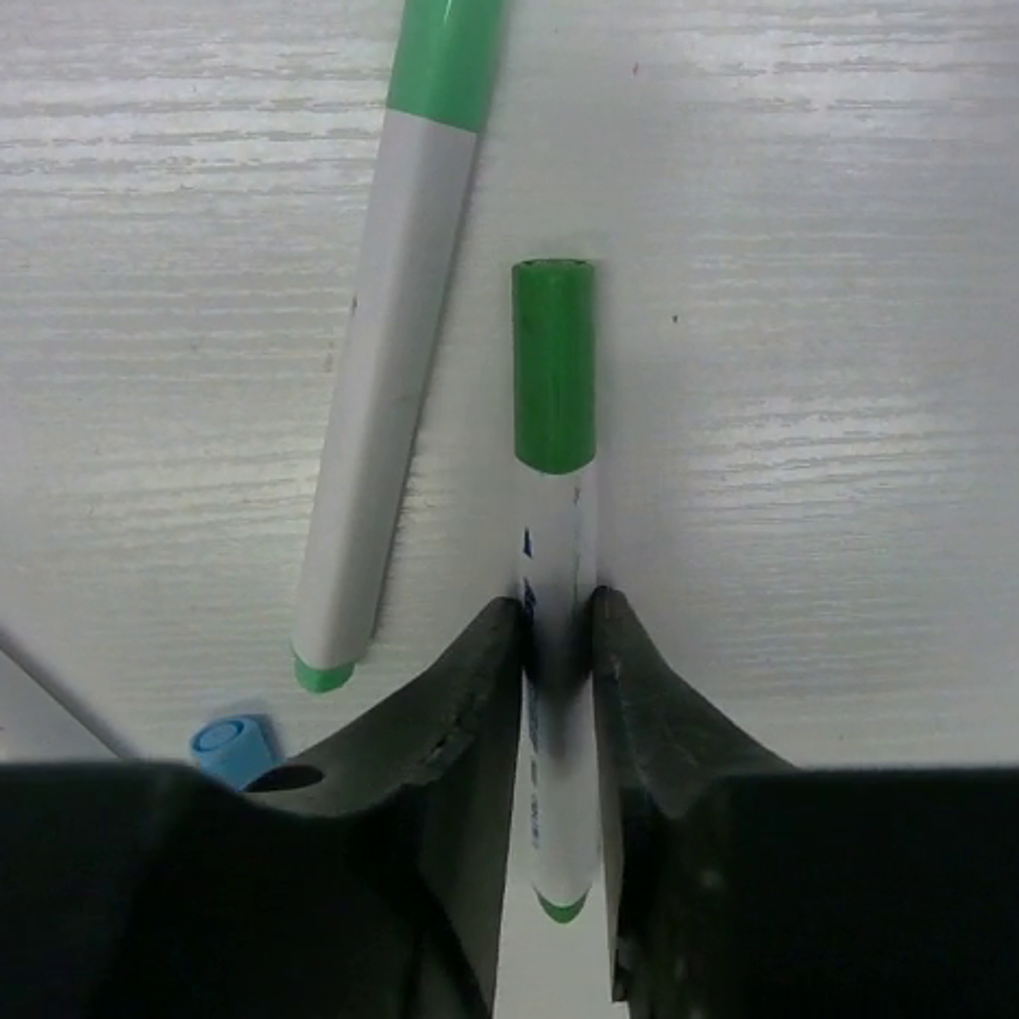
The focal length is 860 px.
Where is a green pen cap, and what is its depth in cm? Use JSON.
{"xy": [551, 290], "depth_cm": 12.1}
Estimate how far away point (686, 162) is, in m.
0.12
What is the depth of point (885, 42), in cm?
11.6
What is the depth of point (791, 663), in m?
0.15
